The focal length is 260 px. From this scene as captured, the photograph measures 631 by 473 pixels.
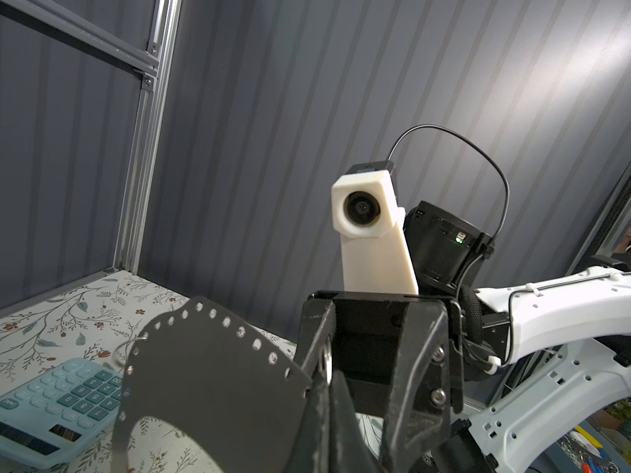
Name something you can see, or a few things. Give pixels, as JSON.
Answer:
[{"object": "keyring", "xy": [211, 369]}]

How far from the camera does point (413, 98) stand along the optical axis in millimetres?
542

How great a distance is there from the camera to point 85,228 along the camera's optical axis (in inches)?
23.51

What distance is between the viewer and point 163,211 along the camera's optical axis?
0.691m

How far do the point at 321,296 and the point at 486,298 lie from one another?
20.9 centimetres

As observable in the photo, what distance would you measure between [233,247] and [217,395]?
0.591 m

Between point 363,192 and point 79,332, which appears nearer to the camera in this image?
point 363,192

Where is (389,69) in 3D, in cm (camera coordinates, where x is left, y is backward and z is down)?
(-15.3, -53.9, -32.0)

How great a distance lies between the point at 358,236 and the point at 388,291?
0.045 metres

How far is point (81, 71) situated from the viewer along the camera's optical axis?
483 mm

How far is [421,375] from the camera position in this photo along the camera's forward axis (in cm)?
12.1

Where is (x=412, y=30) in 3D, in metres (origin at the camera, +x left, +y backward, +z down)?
(-0.193, -0.518, -0.382)

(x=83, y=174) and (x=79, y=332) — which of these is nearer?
(x=79, y=332)

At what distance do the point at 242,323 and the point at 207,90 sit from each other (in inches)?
25.18

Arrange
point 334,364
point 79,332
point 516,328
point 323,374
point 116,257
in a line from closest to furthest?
point 323,374
point 334,364
point 516,328
point 79,332
point 116,257

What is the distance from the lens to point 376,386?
164 millimetres

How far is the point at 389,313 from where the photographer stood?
0.163 m

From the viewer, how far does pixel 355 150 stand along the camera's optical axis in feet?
1.911
